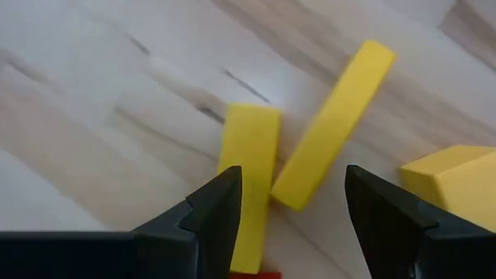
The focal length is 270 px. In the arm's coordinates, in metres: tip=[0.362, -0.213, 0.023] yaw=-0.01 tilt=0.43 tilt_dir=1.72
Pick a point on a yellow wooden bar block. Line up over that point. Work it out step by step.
Yellow wooden bar block: pixel (251, 131)
Going straight down, the gripper lands at: (292, 178)
Offset right in the picture ≈ -0.018 m
Offset up in the picture ≈ 0.020 m
Picture right, in the arm's axes = (cos(yaw), sin(yaw)) = (cos(-0.01), sin(-0.01)) = (1.000, -0.010)
Picture up, in the arm's axes = (-sin(yaw), cos(yaw)) = (0.010, 1.000)
Move = offset right × picture right + offset up × picture up = -0.018 × (1.000, -0.010) + 0.020 × (0.010, 1.000) = (-0.018, 0.020) m
New position = tip + move = (0.362, -0.213) + (-0.018, 0.020) = (0.344, -0.193) m
Length of the move = √((-0.018)² + 0.020²) = 0.027 m
Already lined up (within 0.02 m)? 0.027 ≥ 0.02, so no
